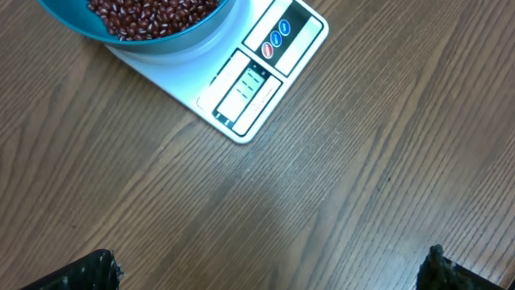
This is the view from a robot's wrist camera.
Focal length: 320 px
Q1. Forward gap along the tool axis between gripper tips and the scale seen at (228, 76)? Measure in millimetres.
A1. 232 mm.

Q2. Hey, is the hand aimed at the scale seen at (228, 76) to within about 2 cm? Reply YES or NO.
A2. NO.

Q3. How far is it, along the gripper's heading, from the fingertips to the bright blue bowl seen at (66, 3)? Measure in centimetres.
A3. 20.1 cm.

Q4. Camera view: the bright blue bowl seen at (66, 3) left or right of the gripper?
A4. Left.

